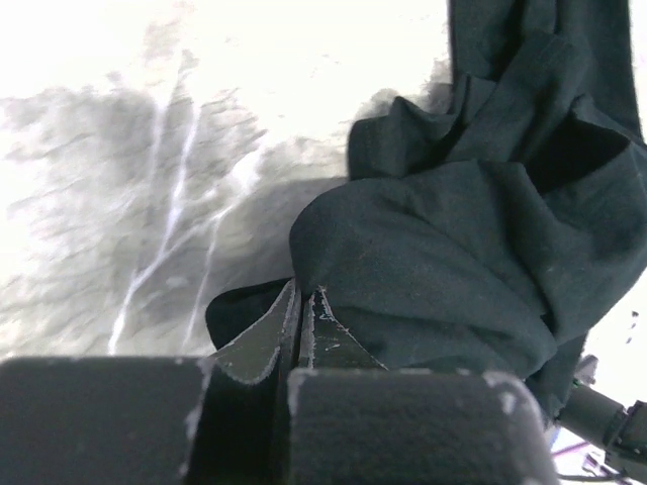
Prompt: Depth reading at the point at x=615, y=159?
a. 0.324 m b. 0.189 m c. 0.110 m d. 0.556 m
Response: b

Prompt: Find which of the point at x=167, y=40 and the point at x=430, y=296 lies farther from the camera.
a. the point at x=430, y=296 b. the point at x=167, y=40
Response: a

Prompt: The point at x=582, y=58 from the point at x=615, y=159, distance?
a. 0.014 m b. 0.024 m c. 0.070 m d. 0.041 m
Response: c

